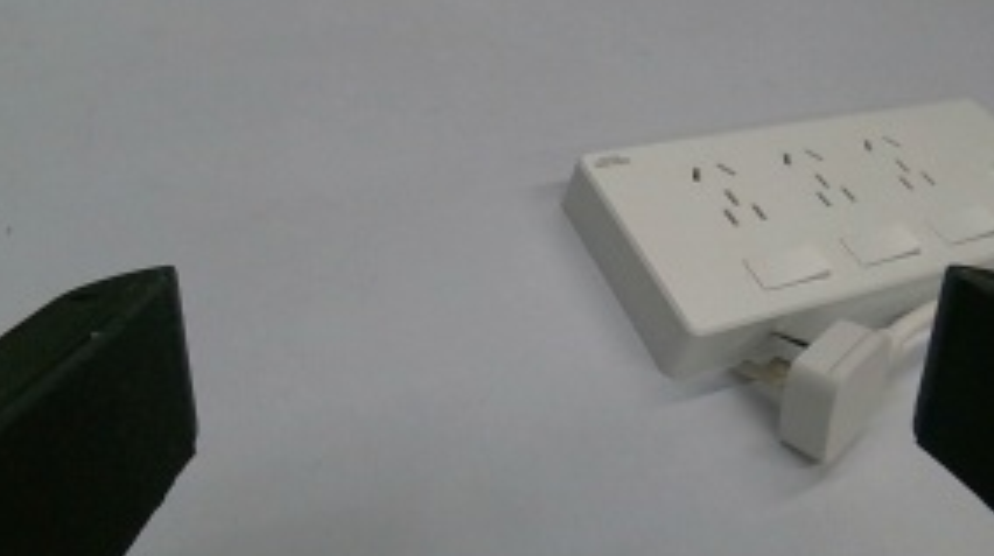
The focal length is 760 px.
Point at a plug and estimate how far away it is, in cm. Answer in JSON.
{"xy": [841, 368], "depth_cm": 22.3}
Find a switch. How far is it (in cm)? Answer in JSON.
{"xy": [789, 267], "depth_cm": 25.8}
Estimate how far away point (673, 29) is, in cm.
39.9
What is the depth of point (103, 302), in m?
0.080
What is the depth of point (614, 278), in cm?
27.4
